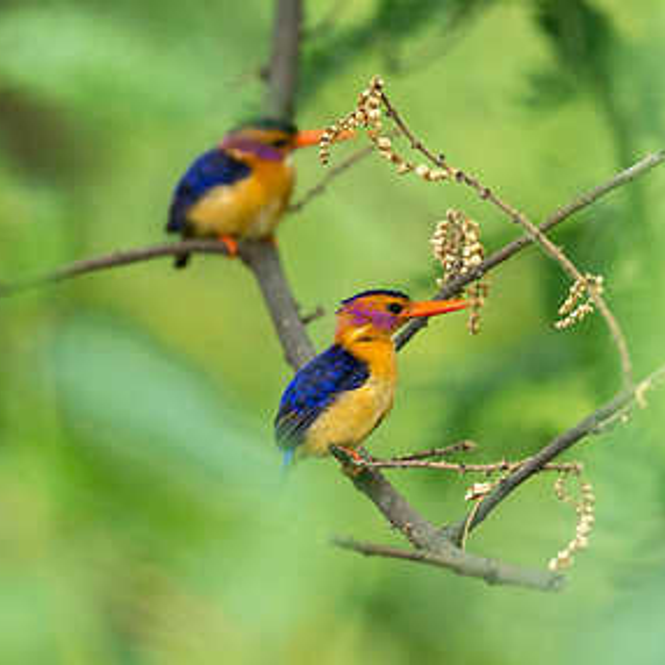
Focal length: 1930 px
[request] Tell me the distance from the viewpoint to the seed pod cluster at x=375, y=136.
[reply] 756 mm
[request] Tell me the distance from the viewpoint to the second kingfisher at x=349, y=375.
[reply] 887 mm
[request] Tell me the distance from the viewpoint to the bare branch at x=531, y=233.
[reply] 752 mm
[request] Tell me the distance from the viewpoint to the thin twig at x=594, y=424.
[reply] 742 mm
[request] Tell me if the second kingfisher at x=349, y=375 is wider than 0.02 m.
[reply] Yes
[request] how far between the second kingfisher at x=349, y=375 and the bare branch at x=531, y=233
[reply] 167 mm
